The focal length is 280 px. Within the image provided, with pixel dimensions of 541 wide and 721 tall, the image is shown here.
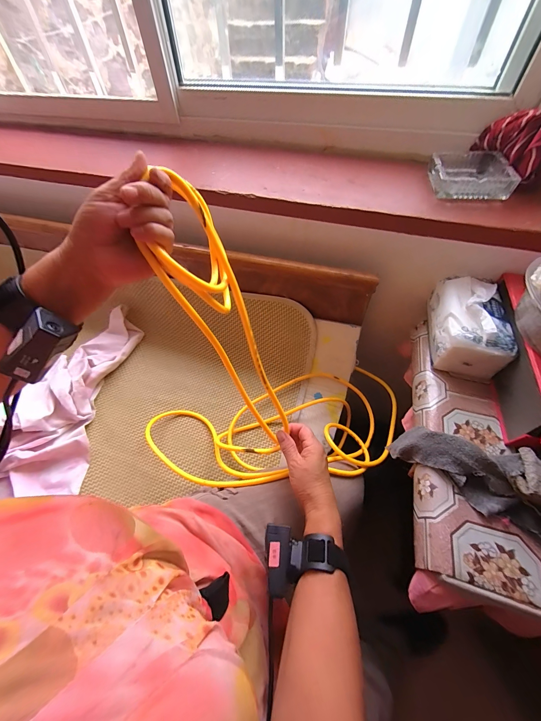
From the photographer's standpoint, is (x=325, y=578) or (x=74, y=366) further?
(x=74, y=366)

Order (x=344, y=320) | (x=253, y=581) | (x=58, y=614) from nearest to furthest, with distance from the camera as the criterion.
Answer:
(x=58, y=614)
(x=253, y=581)
(x=344, y=320)

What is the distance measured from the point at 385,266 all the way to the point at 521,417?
1.078ft

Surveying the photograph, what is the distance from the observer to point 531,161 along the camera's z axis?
429 mm

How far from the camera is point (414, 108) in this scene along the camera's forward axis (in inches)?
20.30

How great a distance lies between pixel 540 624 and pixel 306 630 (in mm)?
264

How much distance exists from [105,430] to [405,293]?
679 mm

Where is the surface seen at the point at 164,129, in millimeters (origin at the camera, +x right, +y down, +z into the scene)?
(-255, -555, 664)

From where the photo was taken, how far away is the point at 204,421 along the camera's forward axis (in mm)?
578

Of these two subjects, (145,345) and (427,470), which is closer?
(427,470)

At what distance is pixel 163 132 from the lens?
2.191 feet

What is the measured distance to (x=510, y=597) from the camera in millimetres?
286

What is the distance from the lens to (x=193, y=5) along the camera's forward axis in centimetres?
180.9

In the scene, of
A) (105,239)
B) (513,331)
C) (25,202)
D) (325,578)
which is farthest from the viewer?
(25,202)

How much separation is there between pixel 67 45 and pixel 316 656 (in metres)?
2.13

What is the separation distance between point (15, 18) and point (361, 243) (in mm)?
1643

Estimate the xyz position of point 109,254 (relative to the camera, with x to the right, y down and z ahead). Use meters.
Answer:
(-0.149, -0.098, 0.256)

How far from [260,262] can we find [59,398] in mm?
481

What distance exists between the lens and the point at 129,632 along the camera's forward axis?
0.561 feet

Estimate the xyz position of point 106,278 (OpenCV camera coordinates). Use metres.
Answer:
(-0.158, -0.079, 0.266)

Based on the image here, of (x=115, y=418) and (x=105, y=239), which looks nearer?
(x=105, y=239)

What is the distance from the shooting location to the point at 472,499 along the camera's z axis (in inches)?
13.38

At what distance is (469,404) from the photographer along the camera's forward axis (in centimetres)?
41.7
